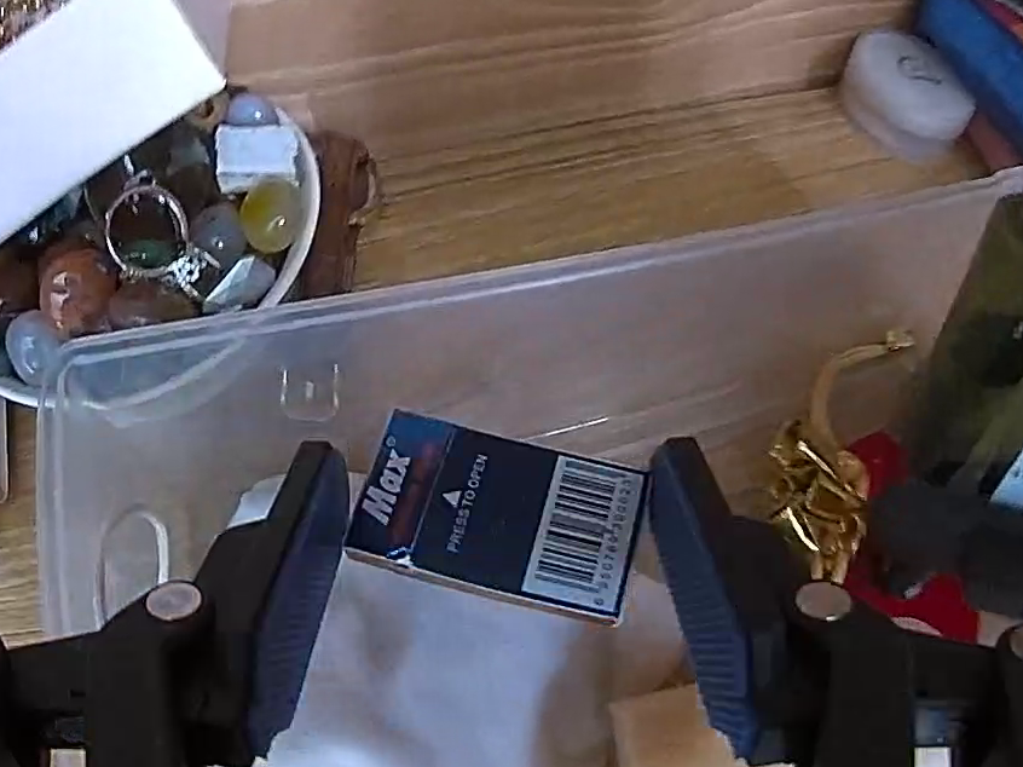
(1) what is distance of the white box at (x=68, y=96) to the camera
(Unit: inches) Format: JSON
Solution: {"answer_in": 4.9}
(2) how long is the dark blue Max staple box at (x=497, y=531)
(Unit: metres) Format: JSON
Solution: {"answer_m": 0.045}
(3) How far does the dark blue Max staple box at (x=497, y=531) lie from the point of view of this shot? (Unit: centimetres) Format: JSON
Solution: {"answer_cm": 11.3}
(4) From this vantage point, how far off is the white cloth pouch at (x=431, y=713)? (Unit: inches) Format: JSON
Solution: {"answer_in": 4.4}
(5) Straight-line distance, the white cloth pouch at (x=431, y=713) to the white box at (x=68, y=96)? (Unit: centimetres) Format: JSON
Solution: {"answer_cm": 13.3}
